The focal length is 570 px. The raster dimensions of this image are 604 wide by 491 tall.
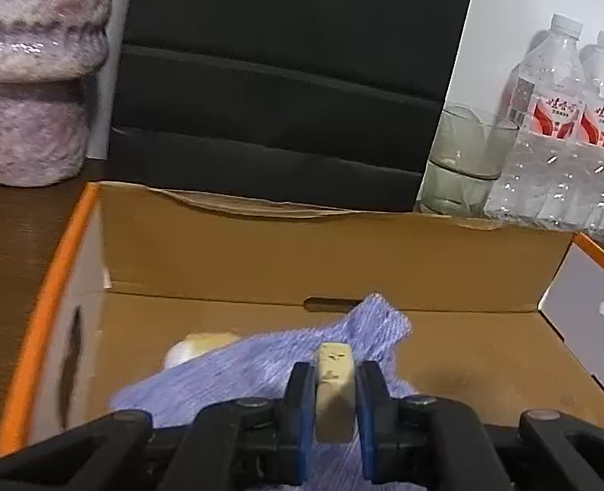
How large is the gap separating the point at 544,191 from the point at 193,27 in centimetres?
39.3

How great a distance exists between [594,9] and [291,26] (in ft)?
1.154

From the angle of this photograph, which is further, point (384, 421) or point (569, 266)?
point (569, 266)

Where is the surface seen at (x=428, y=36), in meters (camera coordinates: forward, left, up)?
(0.403, -0.094, 0.159)

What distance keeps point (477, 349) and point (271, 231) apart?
15.3 centimetres

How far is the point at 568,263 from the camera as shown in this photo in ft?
1.238

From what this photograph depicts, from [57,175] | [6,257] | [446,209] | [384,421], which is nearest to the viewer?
[384,421]

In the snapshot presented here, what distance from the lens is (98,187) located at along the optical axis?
29.3 cm

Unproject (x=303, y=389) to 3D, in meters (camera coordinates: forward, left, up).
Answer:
(0.118, 0.000, -0.031)

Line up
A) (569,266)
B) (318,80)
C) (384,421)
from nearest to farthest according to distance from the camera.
1. (384,421)
2. (569,266)
3. (318,80)

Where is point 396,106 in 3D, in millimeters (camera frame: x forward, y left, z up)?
(426, -73, 108)

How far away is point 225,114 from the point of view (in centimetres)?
42.0

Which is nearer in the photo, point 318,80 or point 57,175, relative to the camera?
point 318,80

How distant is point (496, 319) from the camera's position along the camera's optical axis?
0.385m

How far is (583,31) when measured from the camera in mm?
521

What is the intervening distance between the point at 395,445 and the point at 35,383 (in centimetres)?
12.3

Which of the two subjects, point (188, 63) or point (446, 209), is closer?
point (188, 63)

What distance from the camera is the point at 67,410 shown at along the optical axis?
204mm

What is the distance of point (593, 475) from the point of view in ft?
0.223

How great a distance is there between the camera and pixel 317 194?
17.86 inches

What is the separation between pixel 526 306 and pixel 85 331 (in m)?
0.308

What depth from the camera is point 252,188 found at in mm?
446

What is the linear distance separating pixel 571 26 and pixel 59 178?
19.62 inches
